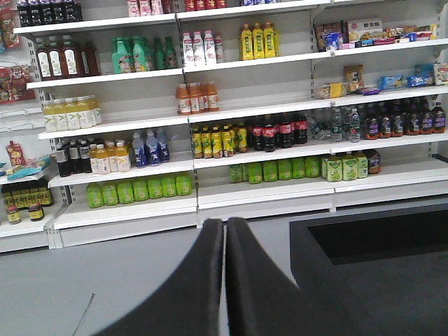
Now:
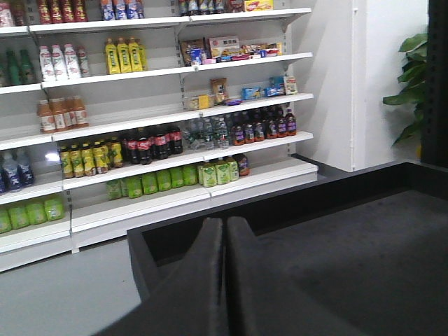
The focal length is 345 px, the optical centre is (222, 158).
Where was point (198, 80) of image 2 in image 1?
[330, 67]
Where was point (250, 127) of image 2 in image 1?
[387, 120]
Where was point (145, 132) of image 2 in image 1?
[271, 119]
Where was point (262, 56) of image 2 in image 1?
[410, 40]
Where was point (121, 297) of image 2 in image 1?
hidden
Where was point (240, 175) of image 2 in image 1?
[369, 172]
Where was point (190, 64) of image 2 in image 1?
[324, 49]
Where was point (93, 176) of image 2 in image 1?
[220, 158]
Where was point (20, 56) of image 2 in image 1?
[165, 42]
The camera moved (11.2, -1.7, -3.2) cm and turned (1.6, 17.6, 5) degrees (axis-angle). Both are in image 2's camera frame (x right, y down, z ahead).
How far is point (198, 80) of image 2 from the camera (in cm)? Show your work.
Same point in image 1: (330, 67)
Lens distortion: small
Without the rotation = (330, 67) rotated by (-1.6, -17.6, -5) degrees = (213, 77)
Shift in x = 213 − 198 = 15 px
Pixels from centre = 213 − 222 = -9 px
Depth = (focal length × move right − pixels from centre × move ahead) / shift = (345 × 11.2 − (-9) × (-3.2)) / 15 = (3864 − 28.8) / 15 = 3835.2 / 15 = 255.7 cm
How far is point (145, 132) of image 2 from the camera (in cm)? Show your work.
Same point in image 1: (271, 119)
Lens distortion: small
Without the rotation = (271, 119) rotated by (-1.6, -17.6, -5) degrees = (161, 129)
Shift in x = 161 − 145 = 16 px
Pixels from centre = 161 − 222 = -61 px
Depth = (focal length × move right − pixels from centre × move ahead) / shift = (345 × 11.2 − (-61) × (-3.2)) / 16 = (3864 − 195.2) / 16 = 3668.8 / 16 = 229.3 cm
